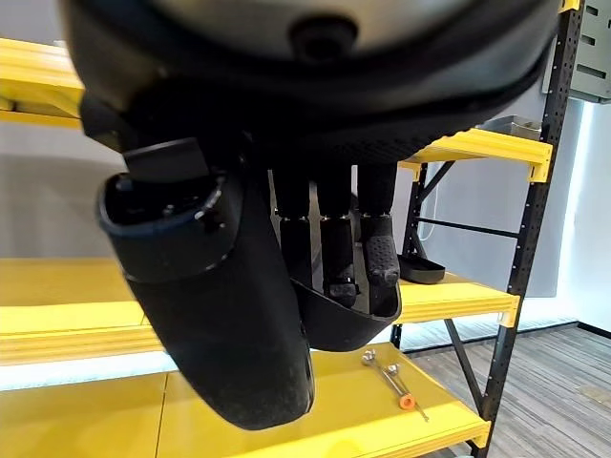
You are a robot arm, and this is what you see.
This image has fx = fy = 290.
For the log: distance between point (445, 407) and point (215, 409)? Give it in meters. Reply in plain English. About 1.009 metres, straight-line.
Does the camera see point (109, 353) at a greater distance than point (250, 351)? yes
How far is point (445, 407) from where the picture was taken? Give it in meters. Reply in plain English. Point (445, 407) sits about 0.861 metres away.
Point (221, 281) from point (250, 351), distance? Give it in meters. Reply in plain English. Around 0.022 metres, point to point.
